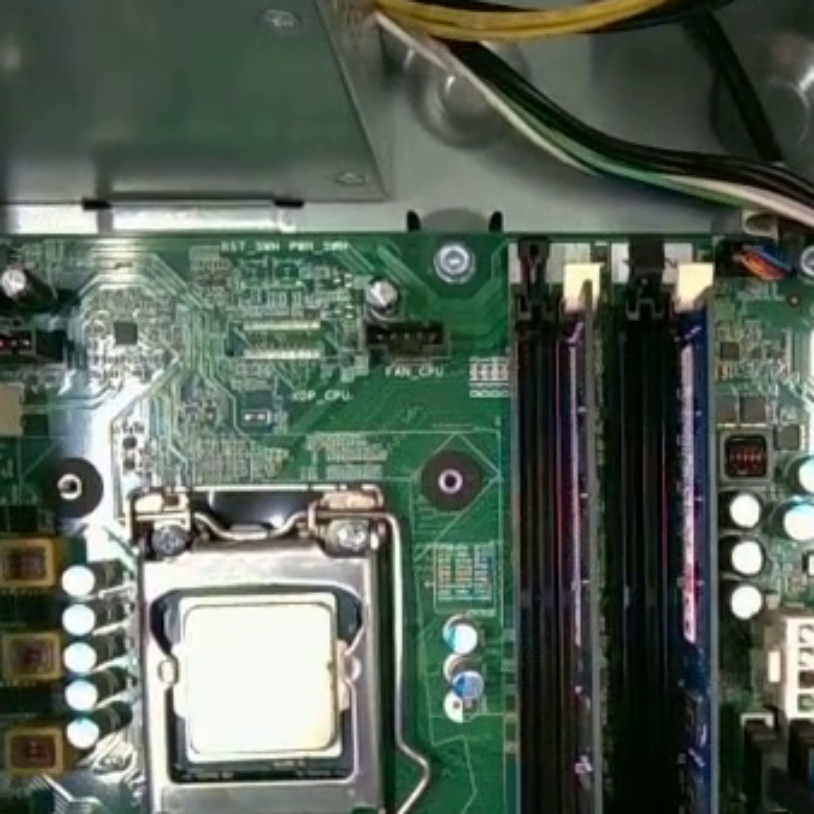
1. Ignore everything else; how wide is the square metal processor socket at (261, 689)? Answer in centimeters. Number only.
3
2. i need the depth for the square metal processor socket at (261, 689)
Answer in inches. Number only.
7
